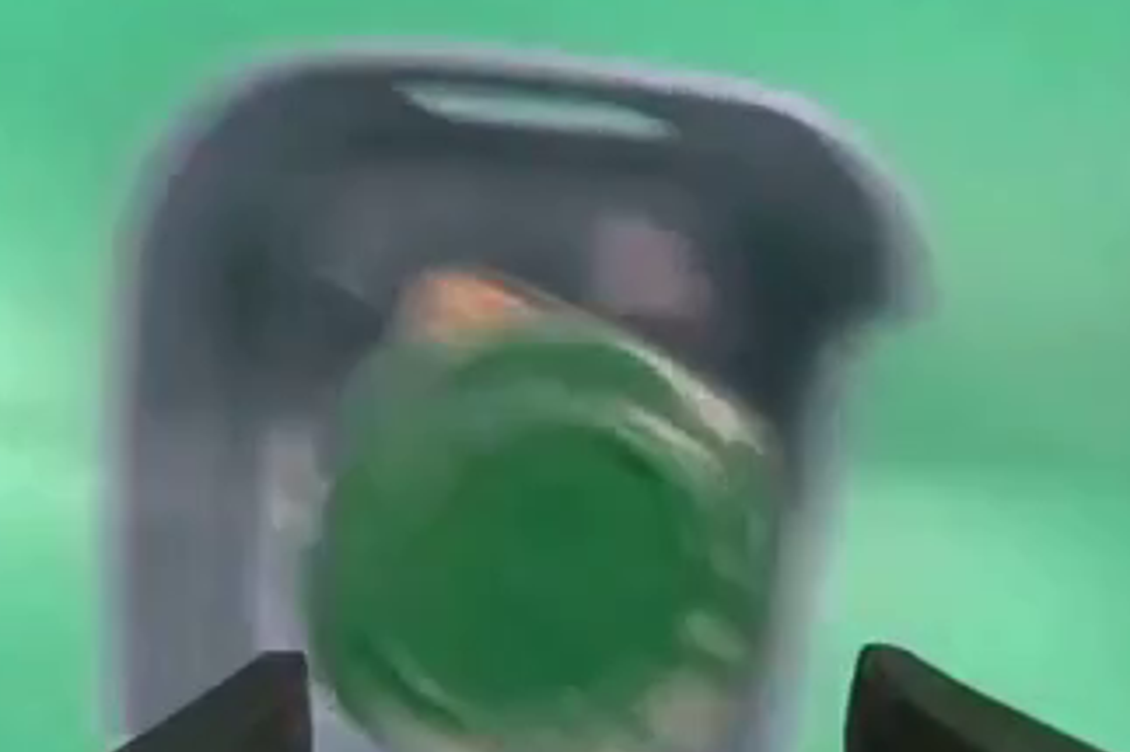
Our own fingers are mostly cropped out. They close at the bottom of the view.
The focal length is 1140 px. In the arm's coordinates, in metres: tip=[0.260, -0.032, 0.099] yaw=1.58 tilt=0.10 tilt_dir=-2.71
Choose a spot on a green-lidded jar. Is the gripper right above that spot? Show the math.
Green-lidded jar: at (523, 561)
Spot straight below the gripper: (607, 711)
Offset right in the picture ≈ -0.008 m
Offset up in the picture ≈ 0.016 m
Picture right, in the arm's axes = (cos(yaw), sin(yaw)) = (cos(1.58), sin(1.58)) = (-0.009, 1.000)
Picture up, in the arm's axes = (-sin(yaw), cos(yaw)) = (-1.000, -0.009)
Move = offset right × picture right + offset up × picture up = -0.008 × (-0.009, 1.000) + 0.016 × (-1.000, -0.009) = (-0.016, -0.008) m
New position = tip + move = (0.260, -0.032) + (-0.016, -0.008) = (0.244, -0.040) m
Distance to move = √((-0.016)² + (-0.008)²) = 0.018 m
Lined up (within 0.02 m)? 0.018 < 0.02, so yes
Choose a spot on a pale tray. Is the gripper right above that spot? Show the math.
Pale tray: at (197, 421)
Spot straight below the gripper: (607, 711)
Offset right in the picture ≈ -0.058 m
Offset up in the picture ≈ 0.016 m
Picture right, in the arm's axes = (cos(yaw), sin(yaw)) = (cos(1.58), sin(1.58)) = (-0.009, 1.000)
Picture up, in the arm's axes = (-sin(yaw), cos(yaw)) = (-1.000, -0.009)
Move = offset right × picture right + offset up × picture up = -0.058 × (-0.009, 1.000) + 0.016 × (-1.000, -0.009) = (-0.015, -0.058) m
New position = tip + move = (0.260, -0.032) + (-0.015, -0.058) = (0.245, -0.090) m
Distance to move = √((-0.015)² + (-0.058)²) = 0.060 m
Lined up (within 0.02 m)? 0.060 ≥ 0.02, so no
